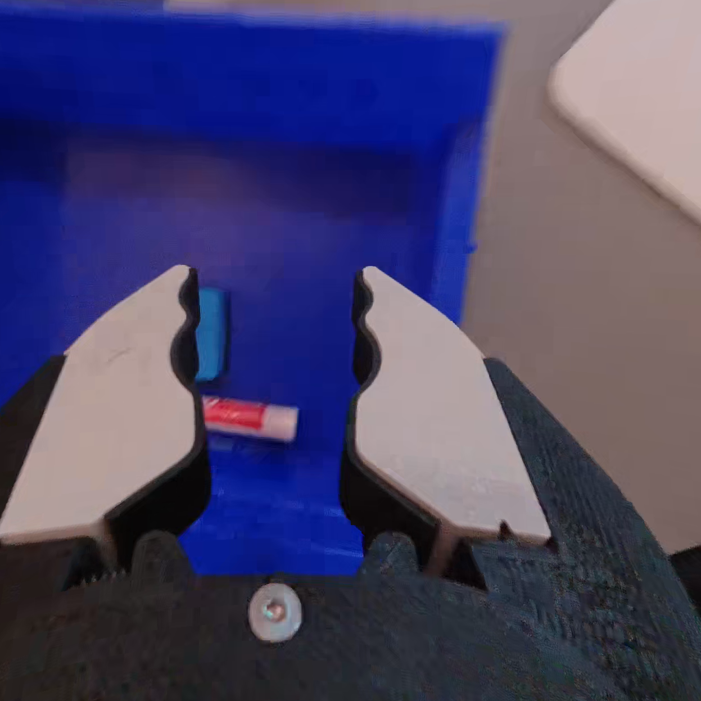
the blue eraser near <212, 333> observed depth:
239 mm
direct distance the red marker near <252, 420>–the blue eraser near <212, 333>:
53 mm
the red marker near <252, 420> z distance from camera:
251 mm
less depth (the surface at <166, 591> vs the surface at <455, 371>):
The surface at <166, 591>
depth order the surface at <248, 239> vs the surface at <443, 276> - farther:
The surface at <248, 239>
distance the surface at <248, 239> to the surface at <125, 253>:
76 mm
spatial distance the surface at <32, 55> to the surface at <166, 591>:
226 mm
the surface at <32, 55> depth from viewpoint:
165 mm
